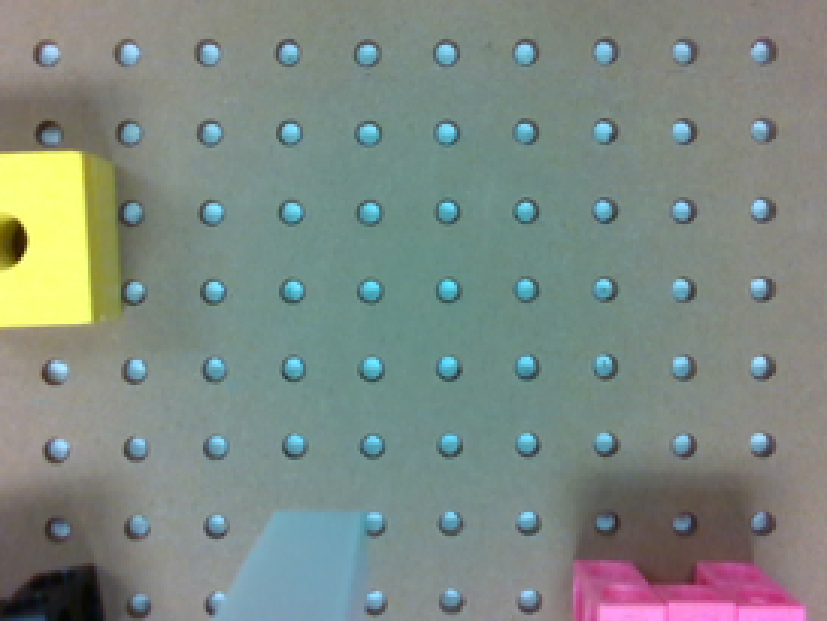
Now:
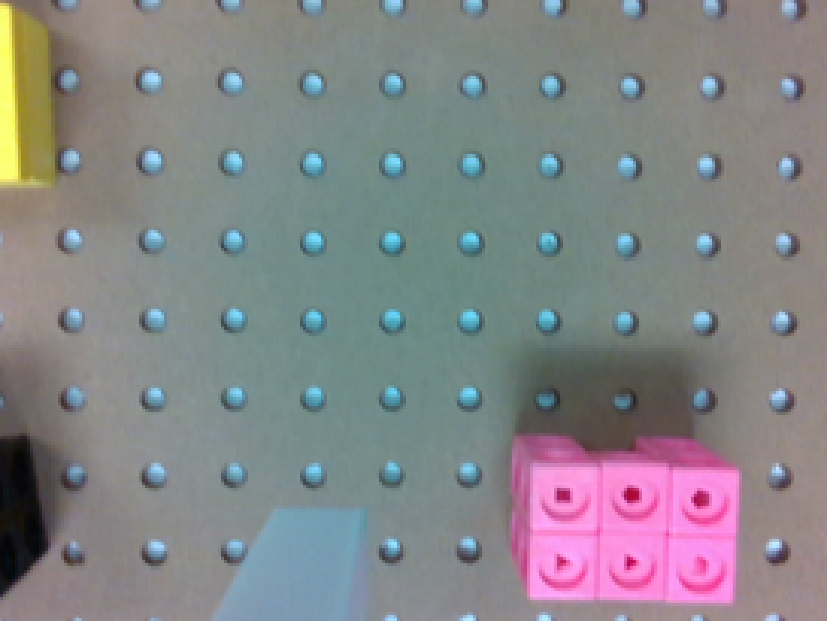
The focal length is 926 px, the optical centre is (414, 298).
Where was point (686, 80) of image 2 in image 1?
[737, 203]
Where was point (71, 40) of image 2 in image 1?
[135, 175]
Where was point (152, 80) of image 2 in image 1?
[214, 211]
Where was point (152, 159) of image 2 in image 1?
[215, 288]
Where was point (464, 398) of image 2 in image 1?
[523, 522]
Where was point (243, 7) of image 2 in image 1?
[302, 140]
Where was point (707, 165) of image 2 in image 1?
[760, 286]
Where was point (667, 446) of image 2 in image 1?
[729, 574]
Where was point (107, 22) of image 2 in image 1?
[171, 159]
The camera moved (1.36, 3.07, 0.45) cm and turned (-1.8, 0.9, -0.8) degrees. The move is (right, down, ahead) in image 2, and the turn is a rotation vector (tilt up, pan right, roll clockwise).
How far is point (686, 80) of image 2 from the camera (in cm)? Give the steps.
In image 1: (737, 203)
Lens distortion: small
With the camera's turn undone = (737, 203) rotated by (1.8, -0.9, 0.8) degrees = (723, 179)
Disparity in y = 179 - 80 = 99 px
Pixels from centre = 179 - 298 = -119 px
Depth = (focal length * move down - pixels from centre * move ahead) / disparity = (926 * 3.07 - (-119) * 0.45) / 99 = (2842.82 - (-53.55)) / 99 = 2896.37 / 99 = 29.3 cm
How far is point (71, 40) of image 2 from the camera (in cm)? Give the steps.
In image 1: (135, 175)
Lens distortion: small
With the camera's turn undone = (135, 175) rotated by (1.8, -0.9, 0.8) degrees = (120, 141)
Disparity in y = 141 - 40 = 101 px
Pixels from centre = 141 - 298 = -157 px
Depth = (focal length * move down - pixels from centre * move ahead) / disparity = (926 * 3.07 - (-157) * 0.45) / 101 = (2842.82 - (-70.65)) / 101 = 2913.47 / 101 = 28.8 cm
